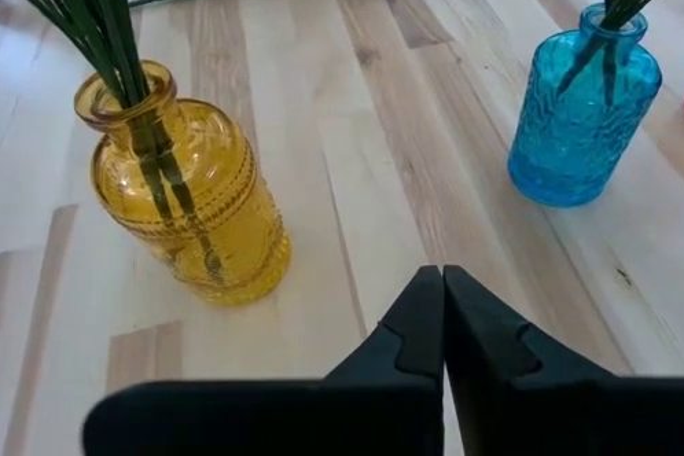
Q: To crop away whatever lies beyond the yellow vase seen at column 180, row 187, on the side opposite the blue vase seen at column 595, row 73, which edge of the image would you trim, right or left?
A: Left
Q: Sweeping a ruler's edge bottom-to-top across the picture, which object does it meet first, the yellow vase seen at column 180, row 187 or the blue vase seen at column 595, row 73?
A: The yellow vase
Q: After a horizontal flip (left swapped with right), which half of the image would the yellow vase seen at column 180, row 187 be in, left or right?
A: Right
